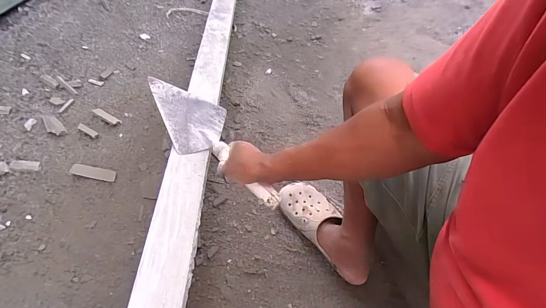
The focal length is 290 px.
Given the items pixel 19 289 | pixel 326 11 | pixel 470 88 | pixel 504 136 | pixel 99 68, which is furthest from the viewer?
pixel 326 11

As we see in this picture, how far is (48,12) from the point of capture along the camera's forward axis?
1027 mm

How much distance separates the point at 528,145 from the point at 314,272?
22.89 inches

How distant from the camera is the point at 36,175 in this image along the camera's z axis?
2.456ft

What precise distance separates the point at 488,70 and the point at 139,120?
2.931ft

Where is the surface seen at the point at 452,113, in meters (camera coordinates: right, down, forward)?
(0.166, -0.038, 0.268)

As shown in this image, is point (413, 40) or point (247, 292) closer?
point (247, 292)

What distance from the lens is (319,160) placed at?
410 mm

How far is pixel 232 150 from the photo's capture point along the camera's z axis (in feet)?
1.742

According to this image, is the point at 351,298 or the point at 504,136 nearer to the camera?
the point at 504,136

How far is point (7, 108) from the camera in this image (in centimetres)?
83.3

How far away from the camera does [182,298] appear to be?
447 millimetres

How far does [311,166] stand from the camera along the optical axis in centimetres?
42.8

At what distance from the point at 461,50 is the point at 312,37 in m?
1.063

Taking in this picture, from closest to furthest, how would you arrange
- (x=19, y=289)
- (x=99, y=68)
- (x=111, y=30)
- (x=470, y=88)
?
(x=470, y=88) → (x=19, y=289) → (x=99, y=68) → (x=111, y=30)

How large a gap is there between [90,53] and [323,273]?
1040 millimetres

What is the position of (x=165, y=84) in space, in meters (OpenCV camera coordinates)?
(-0.225, -0.145, 0.612)

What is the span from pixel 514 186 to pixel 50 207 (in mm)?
886

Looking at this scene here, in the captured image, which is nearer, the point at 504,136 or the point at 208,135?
the point at 504,136

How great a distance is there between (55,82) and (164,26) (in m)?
0.490

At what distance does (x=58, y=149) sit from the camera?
2.627 feet

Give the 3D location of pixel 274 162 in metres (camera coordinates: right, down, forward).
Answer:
(0.003, 0.013, 0.464)

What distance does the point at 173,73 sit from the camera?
1.066m
